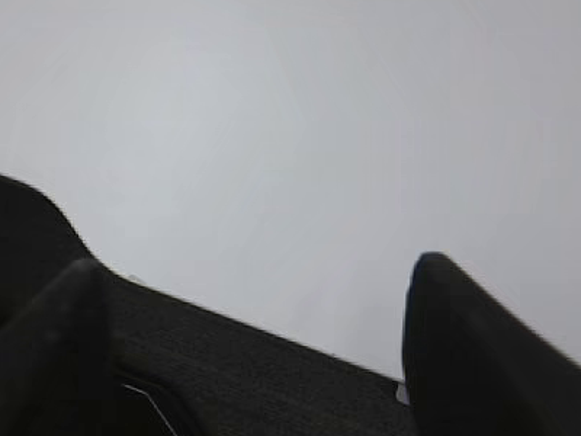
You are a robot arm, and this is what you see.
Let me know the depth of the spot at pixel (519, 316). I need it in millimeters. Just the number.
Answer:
305
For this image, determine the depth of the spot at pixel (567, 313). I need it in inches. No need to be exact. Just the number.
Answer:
12
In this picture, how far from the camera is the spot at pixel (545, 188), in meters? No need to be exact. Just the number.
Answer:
0.32
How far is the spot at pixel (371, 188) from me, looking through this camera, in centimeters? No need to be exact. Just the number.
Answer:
31
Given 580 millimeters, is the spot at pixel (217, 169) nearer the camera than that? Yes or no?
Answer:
yes
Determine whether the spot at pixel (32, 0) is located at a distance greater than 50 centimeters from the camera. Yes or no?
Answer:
no
